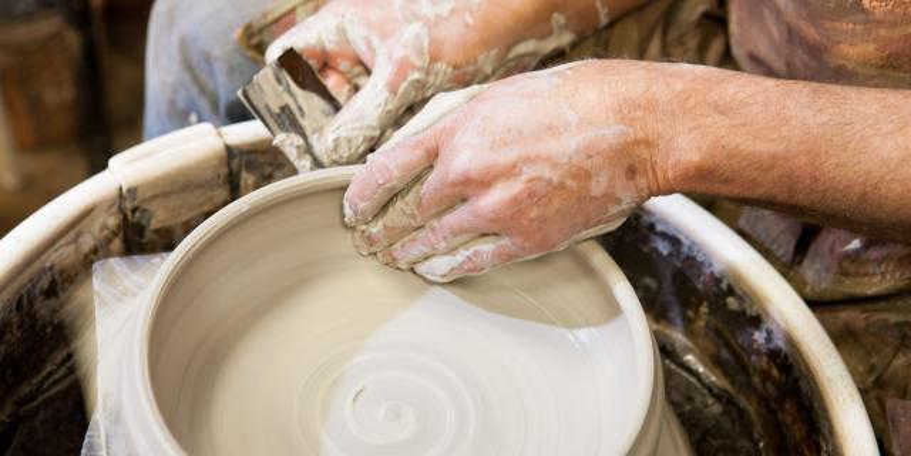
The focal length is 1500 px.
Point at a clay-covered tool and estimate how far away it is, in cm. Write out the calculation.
Position in the image: (291, 106)
Opposite edges: (275, 60), (312, 168)
Apparent size = sqrt((312 - 275)^2 + (168 - 60)^2) = 114 px
Physical size: about 6.0 cm
Depth = focal length * physical size / apparent size = 1500 * 6.0 / 114 = 78.9 cm
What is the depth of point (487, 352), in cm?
76.5
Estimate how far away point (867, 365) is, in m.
0.807
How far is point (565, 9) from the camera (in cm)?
85.0
